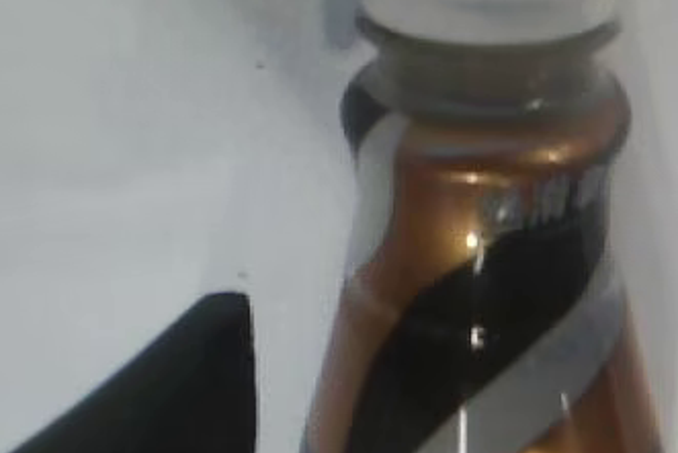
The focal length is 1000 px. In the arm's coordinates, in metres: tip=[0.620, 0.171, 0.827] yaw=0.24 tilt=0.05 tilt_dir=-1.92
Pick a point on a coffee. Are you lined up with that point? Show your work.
Coffee: at (484, 417)
Where the gripper would land: (503, 363)
Gap right in the image ≈ -0.002 m
Gap up in the image ≈ -0.005 m
Image right, in the arm's axes = (cos(yaw), sin(yaw)) = (cos(0.24), sin(0.24)) = (0.971, 0.238)
Image up, in the arm's axes = (-sin(yaw), cos(yaw)) = (-0.238, 0.971)
Move = gap right · image right + gap up · image up = -0.002 · (0.971, 0.238) + (-0.005) · (-0.238, 0.971) = (-0.001, -0.005) m
Target = tip + move = (0.620, 0.171) + (-0.001, -0.005) = (0.619, 0.166) m
Distance to move = √((-0.001)² + (-0.005)²) = 0.005 m
Lined up (within 0.02 m)? 0.005 < 0.02, so yes
